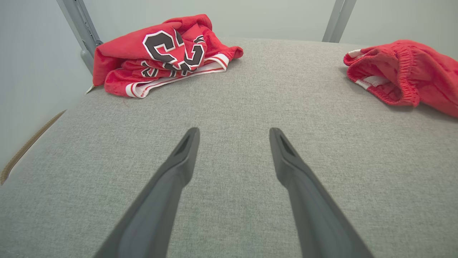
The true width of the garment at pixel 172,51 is 8.2 cm.
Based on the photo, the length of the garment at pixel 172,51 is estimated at 21.8 cm.
